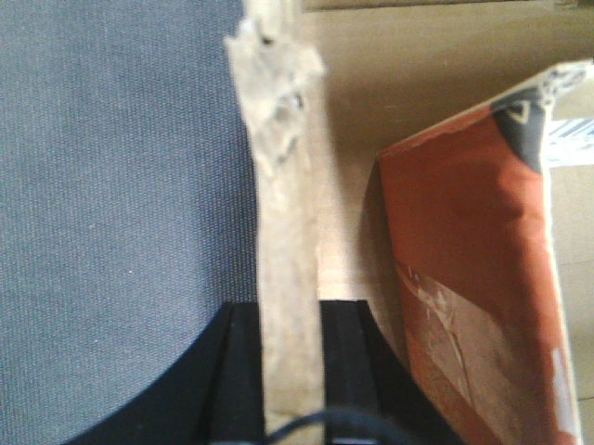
Of the orange-red taped panel at <464, 259> and the grey-blue felt-like tabletop at <111, 185>, the one sitting further away is the grey-blue felt-like tabletop.
From where the picture was taken, the spot at <277, 57> is about 7 centimetres away.
The grey-blue felt-like tabletop at <111, 185> lies at a distance from the orange-red taped panel at <464, 259> of about 19 centimetres.
